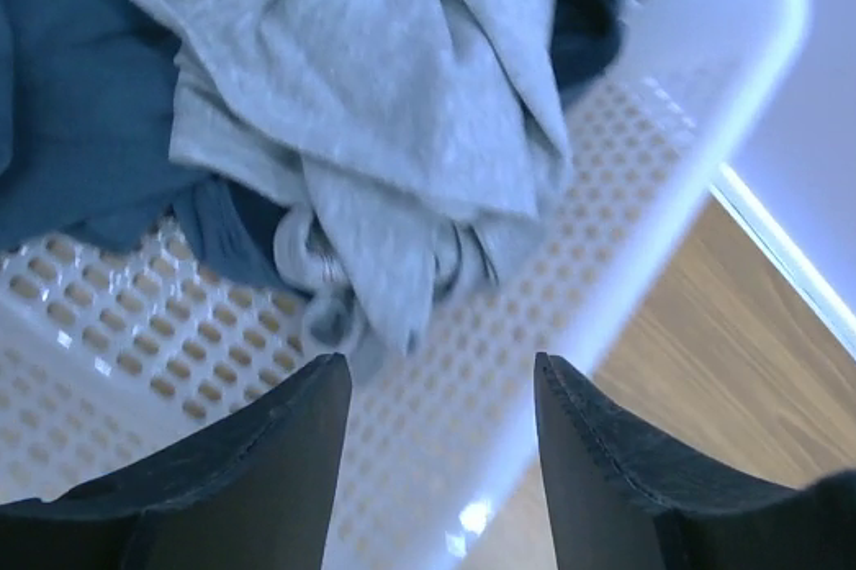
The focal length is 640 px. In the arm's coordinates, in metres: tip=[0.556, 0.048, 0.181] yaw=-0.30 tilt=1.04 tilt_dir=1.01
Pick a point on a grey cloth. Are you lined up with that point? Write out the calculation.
Grey cloth: pixel (369, 82)
Where the gripper would land if lowered straight down: (321, 364)
Offset right in the image: about -0.002 m
Offset up in the image: about 0.092 m
Image right, in the arm's axes = (cos(yaw), sin(yaw)) = (cos(-0.30), sin(-0.30)) = (0.955, -0.296)
Image up, in the arm's axes = (-sin(yaw), cos(yaw)) = (0.296, 0.955)
Move = offset right * image right + offset up * image up = -0.002 * (0.955, -0.296) + 0.092 * (0.296, 0.955) = (0.025, 0.088) m
New position = tip + move = (0.556, 0.048) + (0.025, 0.088) = (0.581, 0.136) m
Length of the move = sqrt(0.025^2 + 0.088^2) = 0.091 m
Lined up (within 0.02 m)? 0.091 >= 0.02, so no
